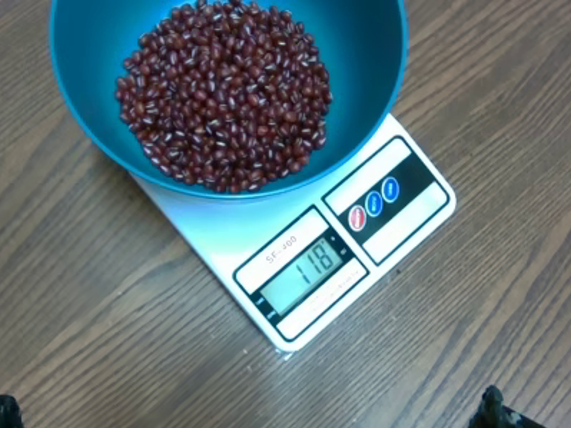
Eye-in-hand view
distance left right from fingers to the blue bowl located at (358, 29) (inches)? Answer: 2.2in right
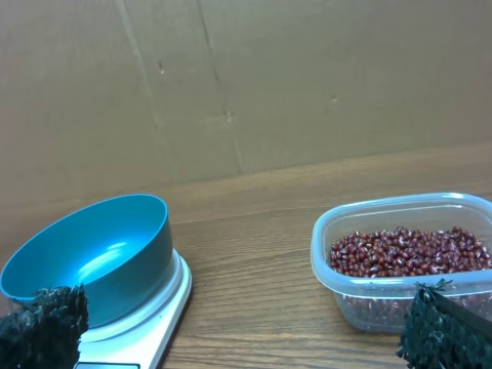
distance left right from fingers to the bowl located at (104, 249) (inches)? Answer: 7.2in left
